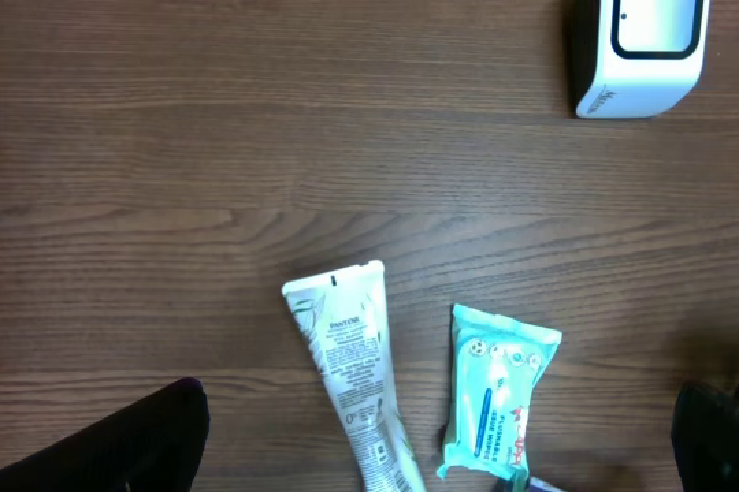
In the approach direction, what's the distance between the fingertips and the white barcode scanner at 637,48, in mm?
Approx. 298 millimeters.
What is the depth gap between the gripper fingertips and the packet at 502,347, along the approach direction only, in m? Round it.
Approx. 0.18 meters.
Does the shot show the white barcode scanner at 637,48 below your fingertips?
No.
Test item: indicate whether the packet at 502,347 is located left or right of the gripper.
Right.
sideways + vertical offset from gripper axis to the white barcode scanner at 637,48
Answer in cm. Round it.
16 centimeters right / 6 centimeters up.
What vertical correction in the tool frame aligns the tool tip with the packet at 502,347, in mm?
128 millimeters down.
